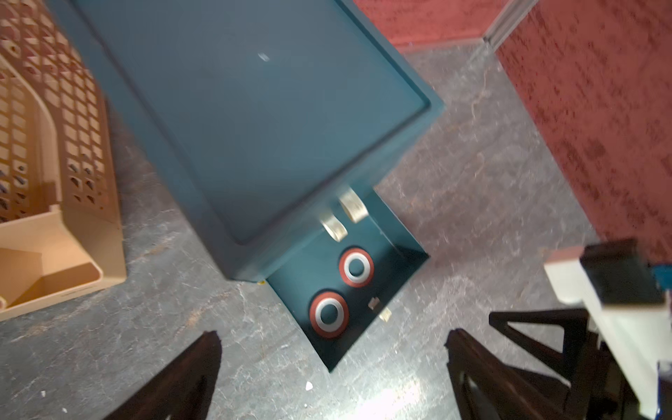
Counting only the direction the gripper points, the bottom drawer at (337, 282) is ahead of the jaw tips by 200 millimetres.
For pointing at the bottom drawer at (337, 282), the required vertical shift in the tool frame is down.
